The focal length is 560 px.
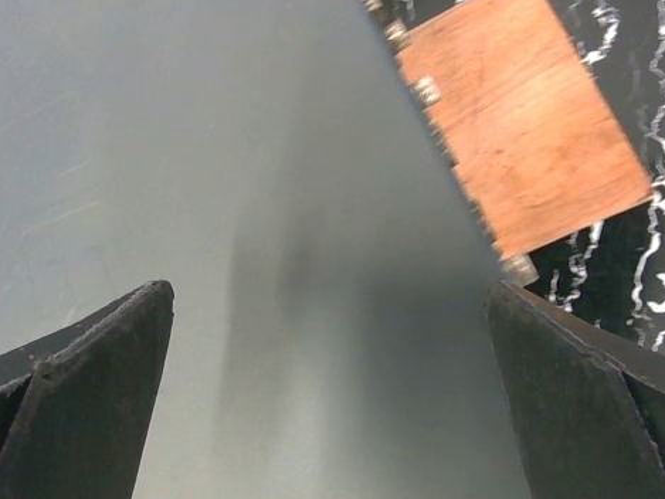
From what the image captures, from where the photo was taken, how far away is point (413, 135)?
0.164 metres

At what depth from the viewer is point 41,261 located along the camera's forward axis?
21.9 centimetres

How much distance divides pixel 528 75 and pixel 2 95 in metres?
0.384

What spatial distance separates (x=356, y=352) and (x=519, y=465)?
0.053 meters

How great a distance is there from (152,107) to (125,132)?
0.58 inches

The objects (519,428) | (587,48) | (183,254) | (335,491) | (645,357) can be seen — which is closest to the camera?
(645,357)

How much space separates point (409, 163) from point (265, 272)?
0.057 meters

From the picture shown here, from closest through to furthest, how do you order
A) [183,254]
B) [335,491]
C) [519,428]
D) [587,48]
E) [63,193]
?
1. [519,428]
2. [335,491]
3. [183,254]
4. [63,193]
5. [587,48]

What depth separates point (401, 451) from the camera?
16.0cm

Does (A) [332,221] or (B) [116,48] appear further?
(B) [116,48]

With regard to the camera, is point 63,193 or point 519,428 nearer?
point 519,428

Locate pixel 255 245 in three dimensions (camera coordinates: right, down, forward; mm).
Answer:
(-25, -1, 182)

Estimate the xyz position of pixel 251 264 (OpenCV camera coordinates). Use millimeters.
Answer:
(-26, 5, 182)

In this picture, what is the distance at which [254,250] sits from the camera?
0.182m

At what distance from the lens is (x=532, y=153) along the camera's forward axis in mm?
449

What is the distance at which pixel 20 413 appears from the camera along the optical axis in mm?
79

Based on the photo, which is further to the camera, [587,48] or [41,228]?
[587,48]

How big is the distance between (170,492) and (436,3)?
460mm

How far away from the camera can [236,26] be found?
0.190 metres

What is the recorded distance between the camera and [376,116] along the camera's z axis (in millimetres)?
168

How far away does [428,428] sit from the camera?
15.7 centimetres

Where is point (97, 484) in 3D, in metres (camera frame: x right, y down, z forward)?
(-0.044, 0.044, 0.105)
